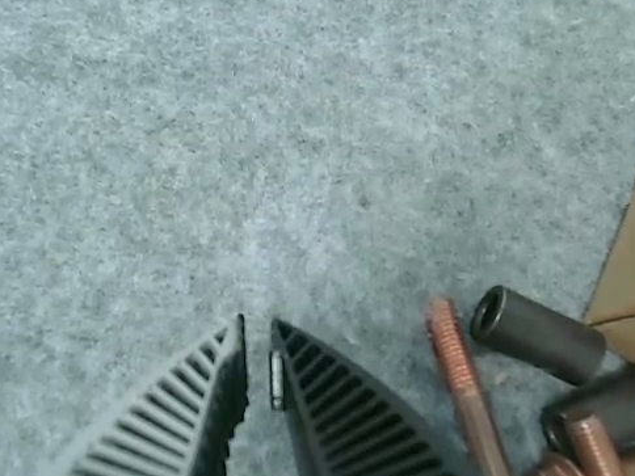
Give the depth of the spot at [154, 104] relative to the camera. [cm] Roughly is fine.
18
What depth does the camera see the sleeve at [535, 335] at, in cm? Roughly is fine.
16
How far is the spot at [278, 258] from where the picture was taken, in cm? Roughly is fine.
17
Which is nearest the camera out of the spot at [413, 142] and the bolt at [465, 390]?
bolt at [465, 390]
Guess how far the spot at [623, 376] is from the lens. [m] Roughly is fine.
0.16
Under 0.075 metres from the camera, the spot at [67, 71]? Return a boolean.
False
